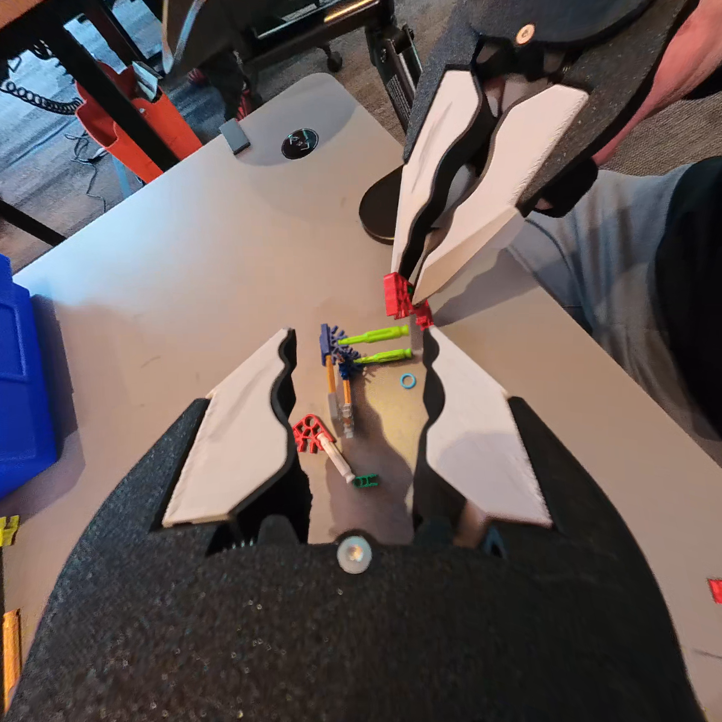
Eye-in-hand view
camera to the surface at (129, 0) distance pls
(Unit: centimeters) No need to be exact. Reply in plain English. The distance between the lens and the surface at (129, 0) is 201 centimeters.
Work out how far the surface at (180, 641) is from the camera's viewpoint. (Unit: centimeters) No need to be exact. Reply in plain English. The surface at (180, 641) lies at roughly 4 centimeters from the camera.
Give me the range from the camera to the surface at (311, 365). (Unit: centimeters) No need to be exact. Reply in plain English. The z-distance from the camera to the surface at (311, 365) is 21 centimeters.
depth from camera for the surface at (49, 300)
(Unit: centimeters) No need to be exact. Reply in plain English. The distance between the lens and the surface at (49, 300) is 29 centimeters.
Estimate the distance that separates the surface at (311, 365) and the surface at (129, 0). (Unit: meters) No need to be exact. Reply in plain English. The distance of the surface at (311, 365) from the surface at (129, 0) is about 3.36 meters.
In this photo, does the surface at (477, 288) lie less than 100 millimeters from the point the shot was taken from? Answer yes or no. No.
